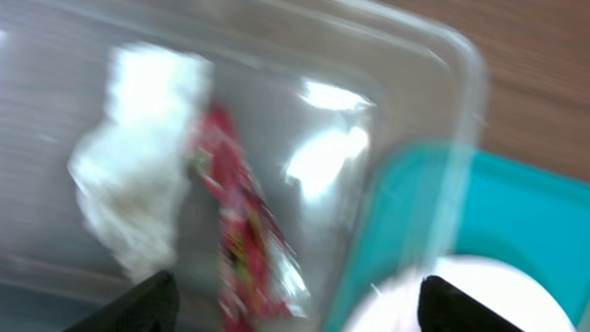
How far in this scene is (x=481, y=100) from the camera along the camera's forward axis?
25.1 centimetres

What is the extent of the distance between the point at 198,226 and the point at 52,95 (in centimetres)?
12.8

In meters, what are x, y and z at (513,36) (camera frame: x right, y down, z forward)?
(0.166, -0.098, 0.252)

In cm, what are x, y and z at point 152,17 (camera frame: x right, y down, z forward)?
(-9.3, -9.7, 22.2)

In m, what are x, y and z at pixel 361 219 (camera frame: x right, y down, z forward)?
(0.048, 0.038, 0.241)

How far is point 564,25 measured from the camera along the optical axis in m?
0.26

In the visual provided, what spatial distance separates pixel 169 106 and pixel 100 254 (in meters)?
0.11

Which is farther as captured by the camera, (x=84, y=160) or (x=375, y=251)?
(x=375, y=251)

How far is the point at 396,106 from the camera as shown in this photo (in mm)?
244

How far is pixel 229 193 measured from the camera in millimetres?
191

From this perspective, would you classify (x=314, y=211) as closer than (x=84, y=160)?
No

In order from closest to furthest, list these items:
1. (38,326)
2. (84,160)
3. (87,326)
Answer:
(87,326)
(84,160)
(38,326)

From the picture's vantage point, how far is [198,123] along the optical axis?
0.700ft

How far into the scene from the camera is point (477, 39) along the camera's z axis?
25.0cm

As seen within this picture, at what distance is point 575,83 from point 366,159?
0.18 metres

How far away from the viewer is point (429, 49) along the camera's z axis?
24.6cm

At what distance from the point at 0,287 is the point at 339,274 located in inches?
8.90

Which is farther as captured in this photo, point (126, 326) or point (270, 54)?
point (270, 54)

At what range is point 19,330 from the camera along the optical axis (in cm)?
22.5

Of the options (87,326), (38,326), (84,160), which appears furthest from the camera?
(38,326)

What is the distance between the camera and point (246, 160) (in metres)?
0.23

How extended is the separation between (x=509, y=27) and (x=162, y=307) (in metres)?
0.29
